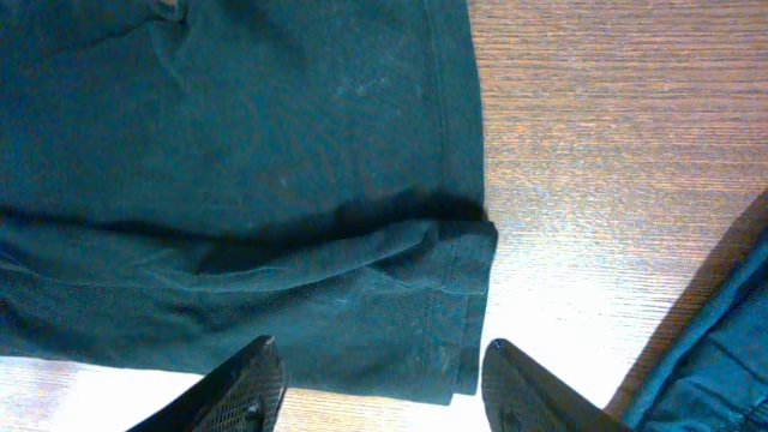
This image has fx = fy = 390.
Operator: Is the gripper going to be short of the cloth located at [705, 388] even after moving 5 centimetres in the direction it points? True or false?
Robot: true
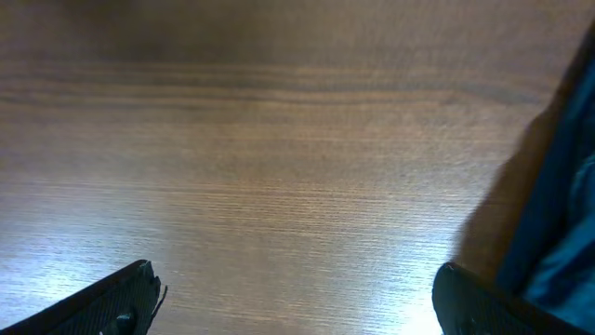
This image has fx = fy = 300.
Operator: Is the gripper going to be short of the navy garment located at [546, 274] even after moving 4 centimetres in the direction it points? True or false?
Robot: true
